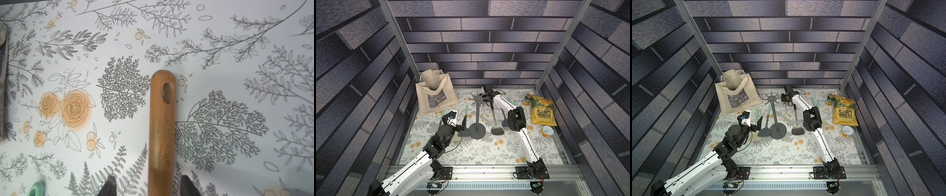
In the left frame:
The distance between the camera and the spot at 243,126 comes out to 120 mm.
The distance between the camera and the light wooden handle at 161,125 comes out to 114 mm.
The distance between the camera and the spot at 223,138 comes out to 122 mm.
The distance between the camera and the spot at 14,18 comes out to 217 mm.
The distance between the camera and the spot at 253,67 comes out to 125 mm.
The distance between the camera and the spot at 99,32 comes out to 170 mm.
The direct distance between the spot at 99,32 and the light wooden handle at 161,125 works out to 126 mm.
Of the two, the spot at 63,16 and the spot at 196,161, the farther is the spot at 63,16.
